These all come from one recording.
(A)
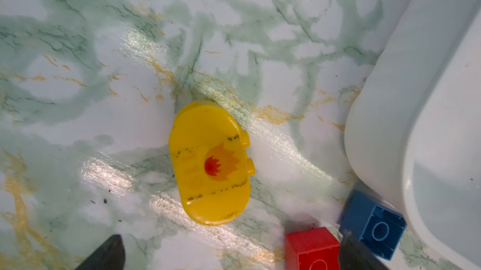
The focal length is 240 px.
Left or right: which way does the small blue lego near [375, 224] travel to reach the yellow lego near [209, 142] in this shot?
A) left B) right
A)
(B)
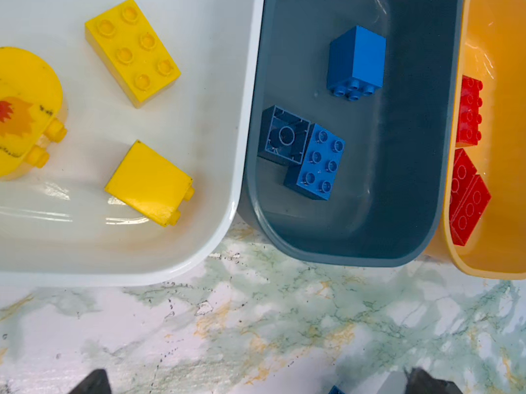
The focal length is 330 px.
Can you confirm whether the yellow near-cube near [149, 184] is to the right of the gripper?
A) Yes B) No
B)
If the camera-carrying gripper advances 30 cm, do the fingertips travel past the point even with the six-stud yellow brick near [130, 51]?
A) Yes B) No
A)
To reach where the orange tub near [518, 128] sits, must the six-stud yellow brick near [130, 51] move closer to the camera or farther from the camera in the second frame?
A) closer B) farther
B)
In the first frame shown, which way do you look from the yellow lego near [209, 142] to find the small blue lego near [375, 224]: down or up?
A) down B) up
A)
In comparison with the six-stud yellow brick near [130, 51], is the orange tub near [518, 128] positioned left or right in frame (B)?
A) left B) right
B)
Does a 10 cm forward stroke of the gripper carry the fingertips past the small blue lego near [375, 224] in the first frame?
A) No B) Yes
B)
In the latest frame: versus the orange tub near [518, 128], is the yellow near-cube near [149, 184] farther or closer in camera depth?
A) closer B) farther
A)
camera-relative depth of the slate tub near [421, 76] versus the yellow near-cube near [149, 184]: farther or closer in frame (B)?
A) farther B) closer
A)
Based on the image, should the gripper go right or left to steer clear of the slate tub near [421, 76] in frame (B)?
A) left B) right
A)
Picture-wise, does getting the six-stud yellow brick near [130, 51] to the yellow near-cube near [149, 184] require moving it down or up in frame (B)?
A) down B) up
A)
